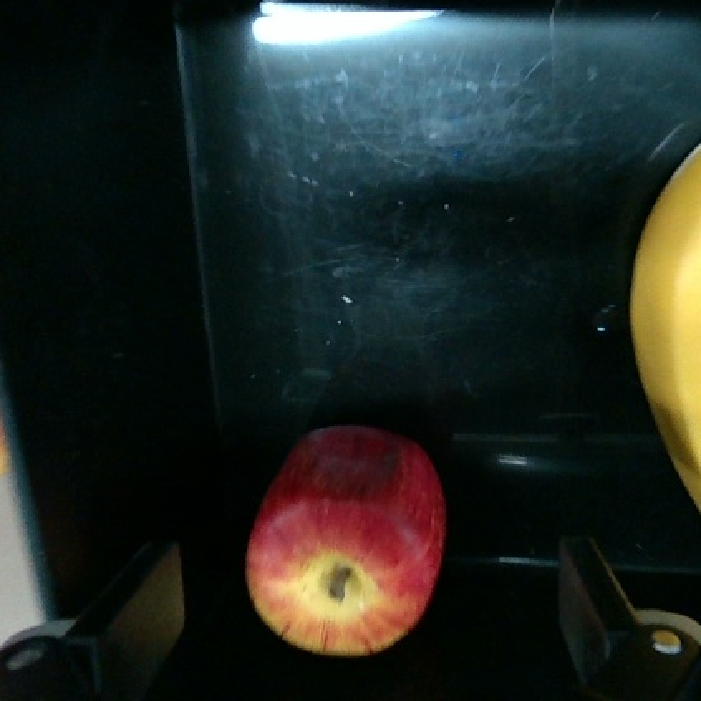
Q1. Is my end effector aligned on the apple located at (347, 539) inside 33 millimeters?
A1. yes

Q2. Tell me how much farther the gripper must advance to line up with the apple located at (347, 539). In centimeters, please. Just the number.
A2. 3.0

